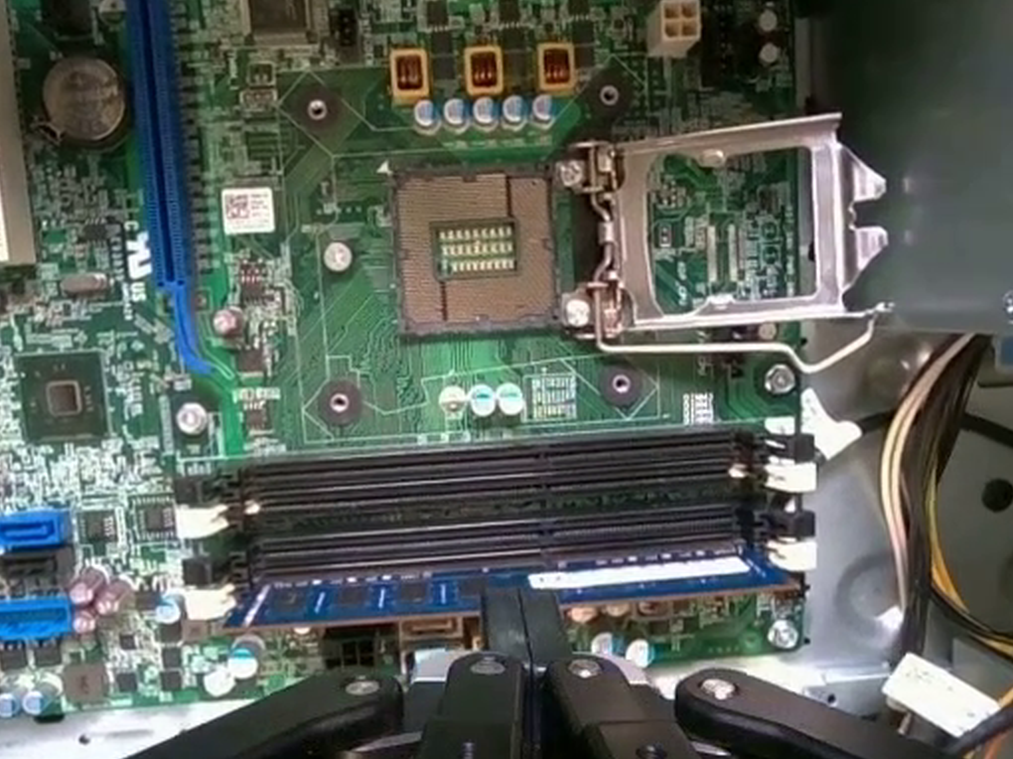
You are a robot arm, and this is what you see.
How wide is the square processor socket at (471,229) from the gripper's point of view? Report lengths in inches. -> 1.6 in
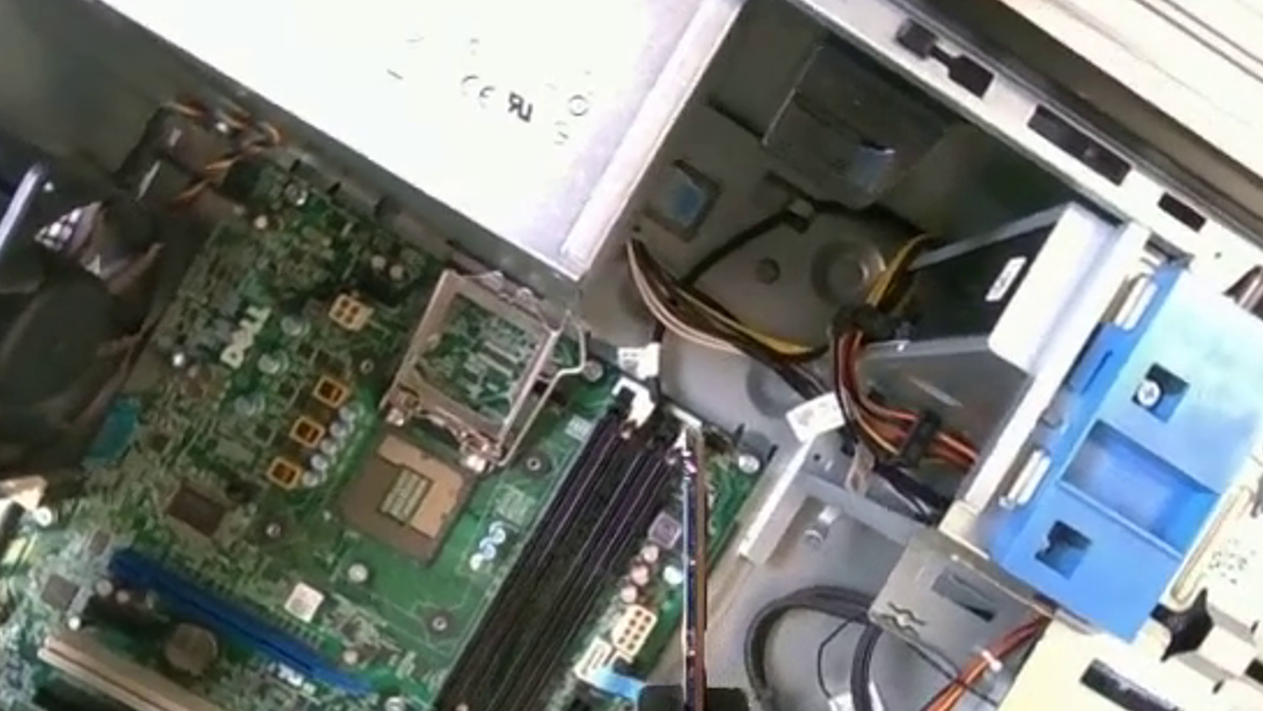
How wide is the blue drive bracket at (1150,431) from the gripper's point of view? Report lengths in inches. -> 1.8 in
